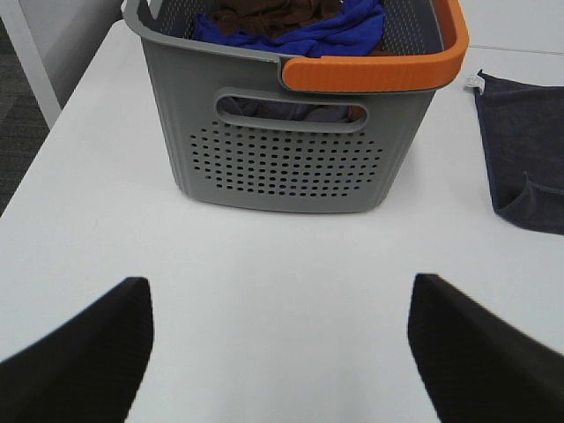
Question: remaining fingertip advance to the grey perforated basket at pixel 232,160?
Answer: Approximately 27.7cm

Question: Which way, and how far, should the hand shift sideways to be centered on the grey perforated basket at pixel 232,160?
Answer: Left by 4.0cm

